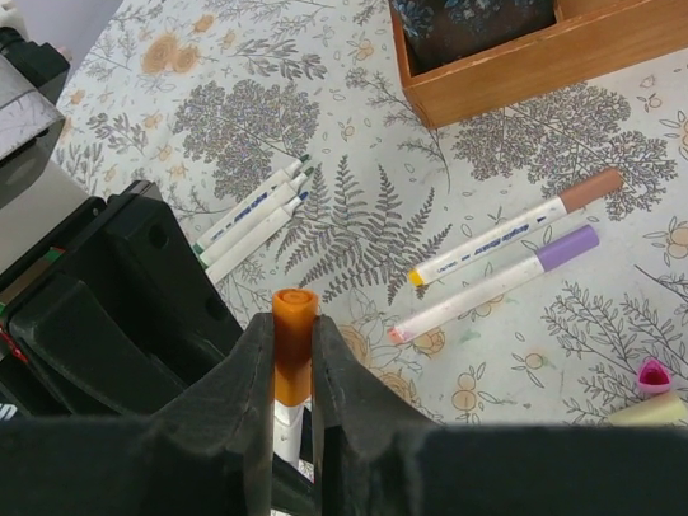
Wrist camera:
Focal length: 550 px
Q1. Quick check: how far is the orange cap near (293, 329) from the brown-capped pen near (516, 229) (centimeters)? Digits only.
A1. 20.4

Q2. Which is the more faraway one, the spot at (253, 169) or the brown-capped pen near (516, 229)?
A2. spot at (253, 169)

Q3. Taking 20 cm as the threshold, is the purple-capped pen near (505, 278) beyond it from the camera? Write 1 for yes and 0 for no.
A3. 1

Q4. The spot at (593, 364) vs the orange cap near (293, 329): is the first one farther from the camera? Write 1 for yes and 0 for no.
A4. 1

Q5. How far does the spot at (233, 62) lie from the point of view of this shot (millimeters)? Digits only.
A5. 471

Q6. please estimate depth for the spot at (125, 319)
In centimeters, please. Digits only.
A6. 17.9

